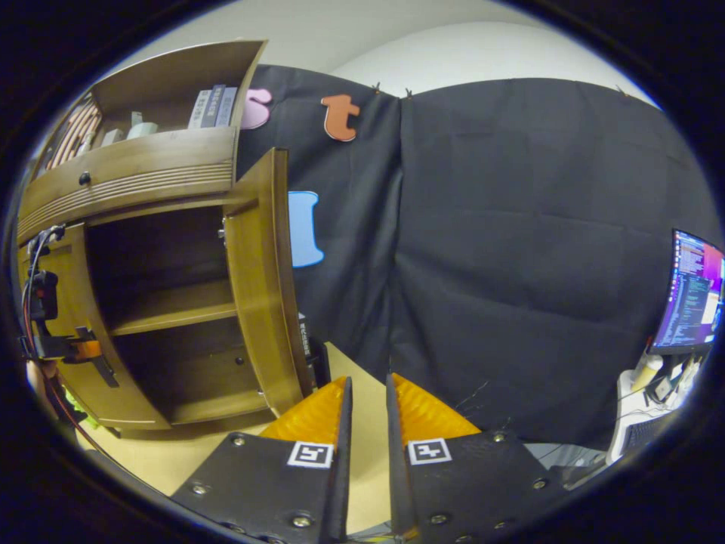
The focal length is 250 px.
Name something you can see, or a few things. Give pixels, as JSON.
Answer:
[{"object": "cabinet", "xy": [144, 249]}]

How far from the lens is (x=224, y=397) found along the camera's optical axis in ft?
1.665

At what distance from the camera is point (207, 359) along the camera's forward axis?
690 mm

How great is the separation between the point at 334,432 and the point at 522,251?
83.9 centimetres

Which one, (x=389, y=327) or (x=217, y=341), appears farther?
(x=389, y=327)

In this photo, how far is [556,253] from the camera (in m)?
0.598

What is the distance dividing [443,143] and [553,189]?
1.689ft

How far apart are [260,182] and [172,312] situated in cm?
43.3

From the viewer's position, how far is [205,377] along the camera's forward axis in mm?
588

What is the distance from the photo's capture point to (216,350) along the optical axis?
0.760 m

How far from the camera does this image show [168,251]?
56.9 centimetres

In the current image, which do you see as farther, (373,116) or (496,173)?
(373,116)

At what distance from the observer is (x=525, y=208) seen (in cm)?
66.7

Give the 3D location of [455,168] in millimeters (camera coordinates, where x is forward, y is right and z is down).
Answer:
(849, 371, -478)

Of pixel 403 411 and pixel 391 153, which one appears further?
pixel 391 153

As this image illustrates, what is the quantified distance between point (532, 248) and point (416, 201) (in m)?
0.552

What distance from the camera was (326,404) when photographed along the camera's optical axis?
0.351 ft

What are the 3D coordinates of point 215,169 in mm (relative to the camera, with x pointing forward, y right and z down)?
(336, -258, -206)
